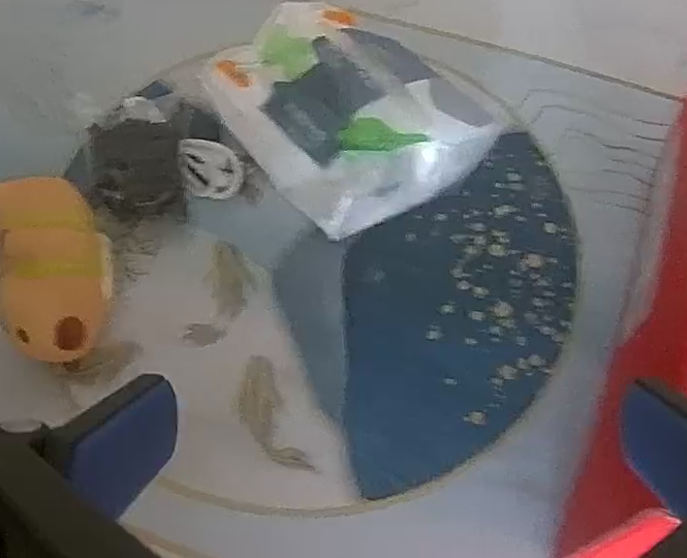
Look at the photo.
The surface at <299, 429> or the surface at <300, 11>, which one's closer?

the surface at <299, 429>

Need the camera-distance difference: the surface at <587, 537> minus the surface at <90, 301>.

-6.3cm

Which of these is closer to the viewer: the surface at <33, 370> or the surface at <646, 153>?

the surface at <33, 370>

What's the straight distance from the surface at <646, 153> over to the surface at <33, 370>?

30.7cm

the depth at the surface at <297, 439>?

29.3cm

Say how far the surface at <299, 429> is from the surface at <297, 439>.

0.4cm

